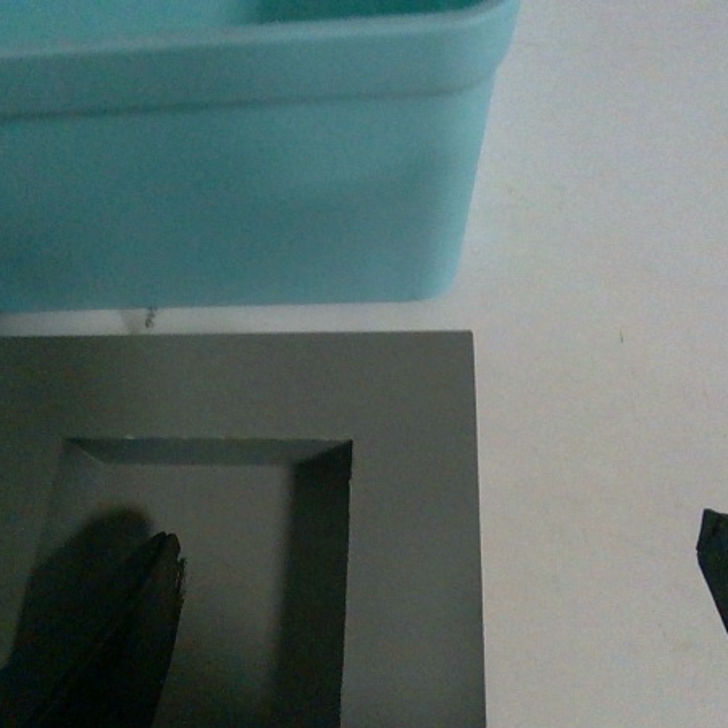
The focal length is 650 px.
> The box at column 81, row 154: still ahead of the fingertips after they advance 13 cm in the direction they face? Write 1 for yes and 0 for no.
0
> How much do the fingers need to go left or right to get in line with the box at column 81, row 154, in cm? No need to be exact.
7 cm left
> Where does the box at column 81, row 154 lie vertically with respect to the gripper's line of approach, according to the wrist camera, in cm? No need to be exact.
5 cm up
